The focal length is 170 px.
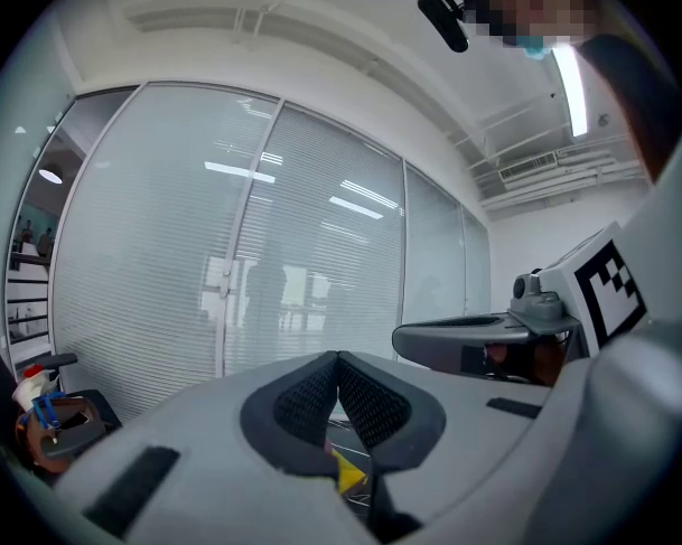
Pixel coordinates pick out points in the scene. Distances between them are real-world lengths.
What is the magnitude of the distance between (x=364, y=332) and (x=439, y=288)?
827mm

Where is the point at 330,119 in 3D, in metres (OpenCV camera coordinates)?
(-0.063, -1.079, 0.937)

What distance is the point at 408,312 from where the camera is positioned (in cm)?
112.2

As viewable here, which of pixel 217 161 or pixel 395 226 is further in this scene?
pixel 395 226

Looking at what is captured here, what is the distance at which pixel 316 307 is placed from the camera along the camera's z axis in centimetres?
82.8

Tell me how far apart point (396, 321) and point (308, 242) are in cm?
76.4

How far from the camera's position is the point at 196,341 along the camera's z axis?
0.558 metres

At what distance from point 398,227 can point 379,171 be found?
43.8 cm

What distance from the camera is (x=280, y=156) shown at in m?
0.782

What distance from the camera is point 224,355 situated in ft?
1.995

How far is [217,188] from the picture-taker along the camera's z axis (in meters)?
0.628

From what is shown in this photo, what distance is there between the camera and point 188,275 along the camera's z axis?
0.562 metres

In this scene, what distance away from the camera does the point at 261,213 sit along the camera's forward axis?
28.71 inches

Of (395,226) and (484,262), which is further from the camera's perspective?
(484,262)

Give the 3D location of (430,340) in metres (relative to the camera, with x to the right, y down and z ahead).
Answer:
(0.062, 0.048, 0.106)

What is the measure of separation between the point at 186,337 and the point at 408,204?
5.144 feet

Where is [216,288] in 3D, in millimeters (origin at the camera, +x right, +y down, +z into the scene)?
(-529, 69, 620)

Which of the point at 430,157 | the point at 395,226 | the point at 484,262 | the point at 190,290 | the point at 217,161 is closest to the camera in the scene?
the point at 190,290

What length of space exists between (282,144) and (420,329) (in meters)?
1.092

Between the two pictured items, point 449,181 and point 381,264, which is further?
point 449,181

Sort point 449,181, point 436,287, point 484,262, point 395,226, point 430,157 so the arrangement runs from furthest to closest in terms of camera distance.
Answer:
point 484,262 → point 449,181 → point 430,157 → point 436,287 → point 395,226

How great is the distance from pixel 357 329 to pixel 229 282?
0.704 metres

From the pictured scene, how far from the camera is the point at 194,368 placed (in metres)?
0.535
